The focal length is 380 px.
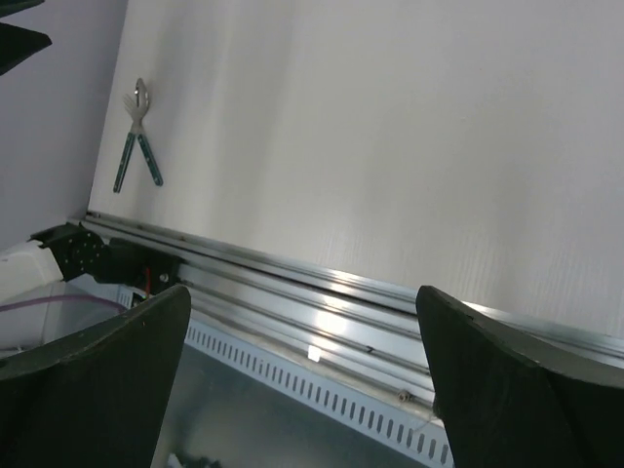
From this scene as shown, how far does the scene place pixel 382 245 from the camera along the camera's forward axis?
40.3 centimetres

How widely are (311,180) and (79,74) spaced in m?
0.647

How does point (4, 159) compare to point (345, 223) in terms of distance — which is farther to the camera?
point (4, 159)

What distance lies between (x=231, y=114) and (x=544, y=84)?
0.393 meters

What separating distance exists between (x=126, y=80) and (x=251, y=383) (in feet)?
2.043

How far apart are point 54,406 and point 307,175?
412 millimetres

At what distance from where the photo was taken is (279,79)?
1.668 ft

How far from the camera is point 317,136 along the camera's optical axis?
46.4 centimetres

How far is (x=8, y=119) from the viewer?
711 mm

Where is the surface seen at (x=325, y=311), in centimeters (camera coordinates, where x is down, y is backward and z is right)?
(8.4, -43.4, 1.5)

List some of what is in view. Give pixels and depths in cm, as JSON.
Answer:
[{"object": "rail", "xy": [322, 283], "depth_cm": 44.2}]

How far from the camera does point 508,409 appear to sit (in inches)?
3.22

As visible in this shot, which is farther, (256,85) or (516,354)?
(256,85)

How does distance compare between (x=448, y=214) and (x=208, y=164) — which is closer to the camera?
(x=448, y=214)

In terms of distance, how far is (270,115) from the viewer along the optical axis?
20.07 inches

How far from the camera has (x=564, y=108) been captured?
0.320 m

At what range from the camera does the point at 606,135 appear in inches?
11.90

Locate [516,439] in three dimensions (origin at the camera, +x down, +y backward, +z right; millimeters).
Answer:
(42, -79, 43)
